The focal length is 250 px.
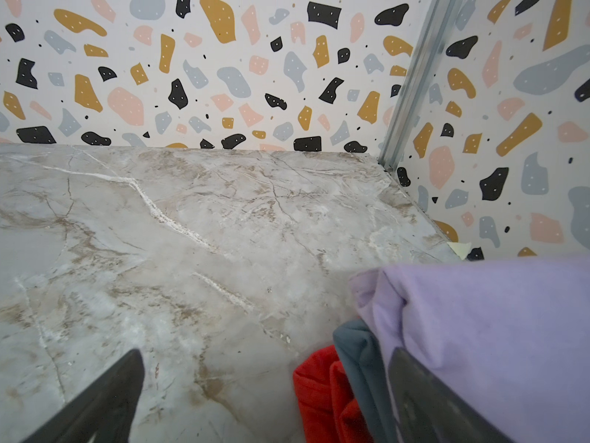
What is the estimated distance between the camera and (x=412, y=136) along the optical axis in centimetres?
49.0

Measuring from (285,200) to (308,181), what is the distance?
6.7 centimetres

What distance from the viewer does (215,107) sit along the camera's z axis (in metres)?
0.426

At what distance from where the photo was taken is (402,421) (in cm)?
9.2

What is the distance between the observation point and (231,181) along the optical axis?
1.196ft

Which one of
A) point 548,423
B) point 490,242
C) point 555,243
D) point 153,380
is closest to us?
point 548,423

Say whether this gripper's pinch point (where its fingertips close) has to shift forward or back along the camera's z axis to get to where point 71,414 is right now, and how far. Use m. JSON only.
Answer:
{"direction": "back", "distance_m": 0.036}

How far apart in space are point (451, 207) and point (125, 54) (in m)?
0.551

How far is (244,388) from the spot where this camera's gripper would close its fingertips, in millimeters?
97

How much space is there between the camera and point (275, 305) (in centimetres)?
22.1

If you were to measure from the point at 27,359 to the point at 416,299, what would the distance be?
0.253 m

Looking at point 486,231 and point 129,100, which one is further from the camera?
point 129,100

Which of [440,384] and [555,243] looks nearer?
[440,384]

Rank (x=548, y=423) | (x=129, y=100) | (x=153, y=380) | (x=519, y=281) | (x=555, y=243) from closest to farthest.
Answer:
1. (x=548, y=423)
2. (x=519, y=281)
3. (x=153, y=380)
4. (x=555, y=243)
5. (x=129, y=100)

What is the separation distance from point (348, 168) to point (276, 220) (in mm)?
200

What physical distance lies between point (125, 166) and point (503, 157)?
0.520 m

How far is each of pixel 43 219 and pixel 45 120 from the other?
251 millimetres

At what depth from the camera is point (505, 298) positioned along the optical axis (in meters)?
0.127

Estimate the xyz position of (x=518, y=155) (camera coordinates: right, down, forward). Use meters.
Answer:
(0.259, -0.072, 0.323)

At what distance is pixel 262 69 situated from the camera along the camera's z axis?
40.9 centimetres

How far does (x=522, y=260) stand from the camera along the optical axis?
13.9 centimetres

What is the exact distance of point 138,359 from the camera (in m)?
0.085

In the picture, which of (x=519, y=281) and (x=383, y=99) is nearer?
(x=519, y=281)

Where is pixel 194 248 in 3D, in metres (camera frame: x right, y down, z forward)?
(-0.109, 0.027, 0.255)

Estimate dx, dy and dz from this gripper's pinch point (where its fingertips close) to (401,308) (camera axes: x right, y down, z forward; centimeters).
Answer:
(6.4, -0.9, 3.7)

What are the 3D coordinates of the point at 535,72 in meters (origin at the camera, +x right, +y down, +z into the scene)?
(0.264, -0.155, 0.308)

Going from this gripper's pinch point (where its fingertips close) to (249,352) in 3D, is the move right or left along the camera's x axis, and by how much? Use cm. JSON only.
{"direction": "left", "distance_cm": 2.3}
